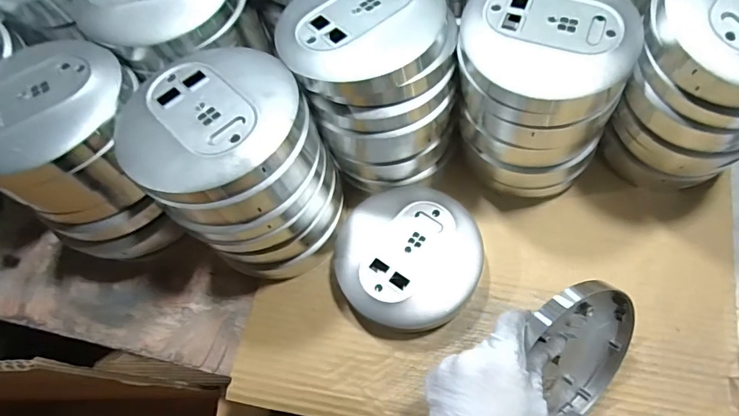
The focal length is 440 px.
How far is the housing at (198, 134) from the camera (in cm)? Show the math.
Edges: (115, 125), (303, 125)
Actual size ~ 14.1 cm
Size in the image = 303 - 115 = 188 px
Depth = focal length * actual size / size in the image = 440 * 14.1 / 188 = 33.0 cm
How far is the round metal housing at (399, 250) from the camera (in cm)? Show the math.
Edges: (331, 259), (484, 259)
Actual size ~ 14.6 cm
Size in the image = 484 - 331 = 153 px
Depth = focal length * actual size / size in the image = 440 * 14.6 / 153 = 42.0 cm
